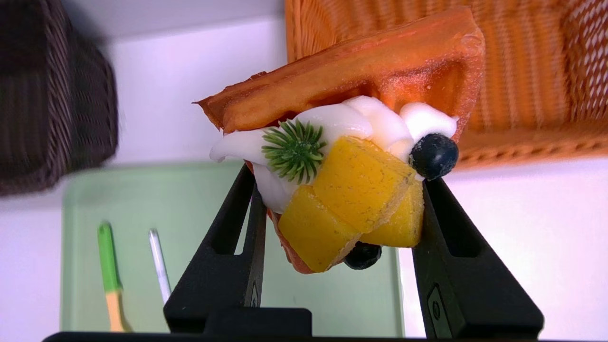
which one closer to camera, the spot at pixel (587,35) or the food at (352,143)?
The food at (352,143)

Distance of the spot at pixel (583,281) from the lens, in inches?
11.4 inches

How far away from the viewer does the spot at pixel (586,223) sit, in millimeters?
294 millimeters

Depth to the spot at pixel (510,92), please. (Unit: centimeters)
30.8 centimeters

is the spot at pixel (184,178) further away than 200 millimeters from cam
Yes

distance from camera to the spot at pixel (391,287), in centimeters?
31.4 centimeters

